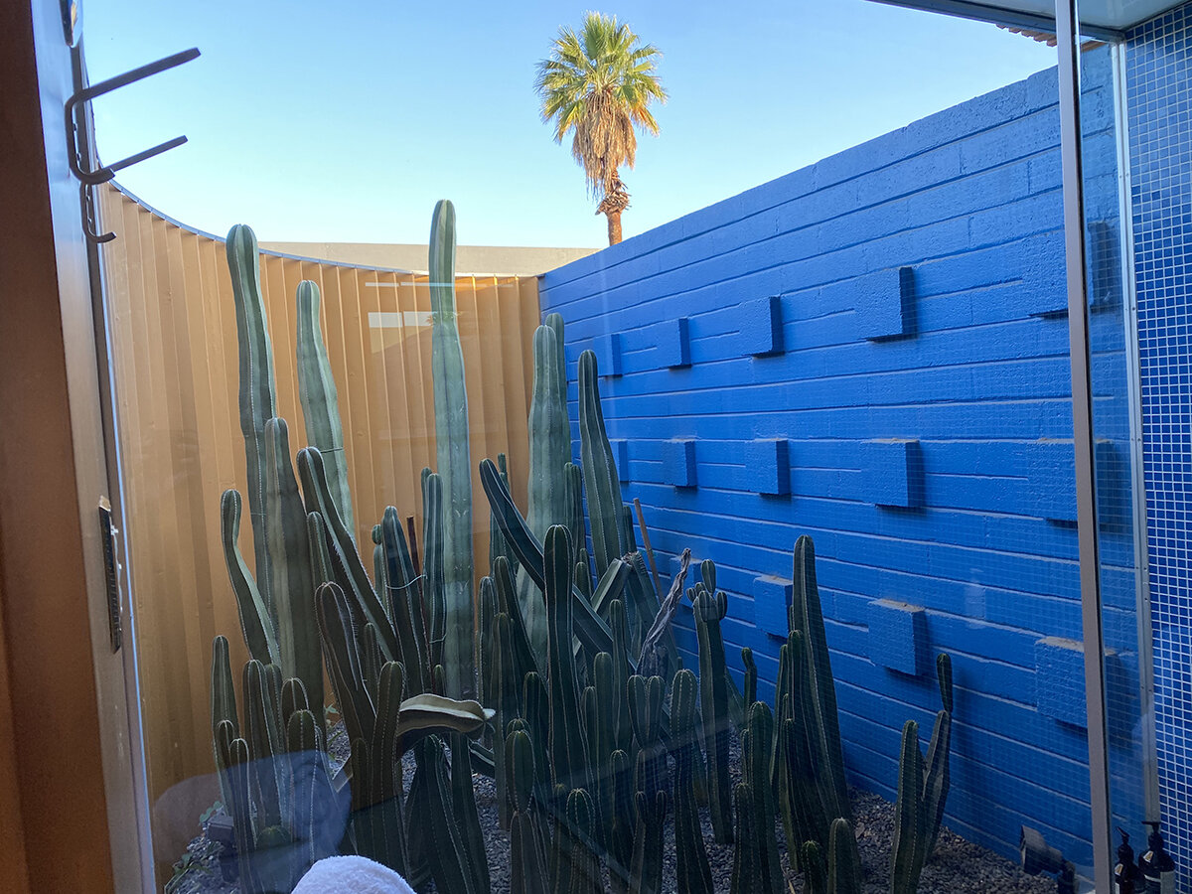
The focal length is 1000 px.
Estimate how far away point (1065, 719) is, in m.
1.88
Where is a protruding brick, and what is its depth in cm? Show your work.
Position in the image: (1060, 679)
Endpoints: (1054, 637), (1069, 725)
Size in pixels = √((1069 - 1054)² + (725 - 637)²) = 89 px
True size ≈ 17.0 cm
Distance = focal length · true size / size in pixels = 1000 · 17.0 / 89 = 191.0 cm
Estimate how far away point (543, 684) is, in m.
1.94
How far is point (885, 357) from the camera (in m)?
2.02
